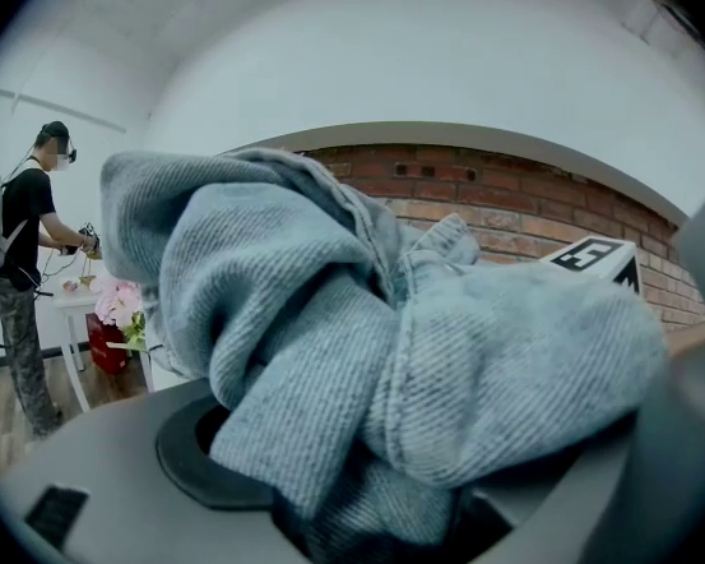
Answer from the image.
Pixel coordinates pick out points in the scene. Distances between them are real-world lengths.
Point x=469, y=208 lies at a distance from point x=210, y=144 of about 94.2cm.
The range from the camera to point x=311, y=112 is 41.2cm.
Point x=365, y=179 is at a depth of 52.4cm.
